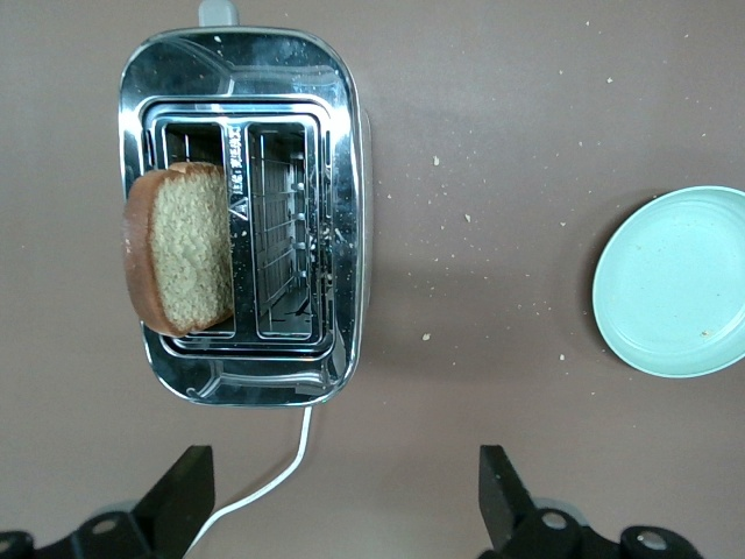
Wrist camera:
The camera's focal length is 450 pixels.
Should the camera swing left or right to carry the toaster away from the centre of the view?

Right.

Is it true that the toaster is anywhere but the right half of the image?

Yes.

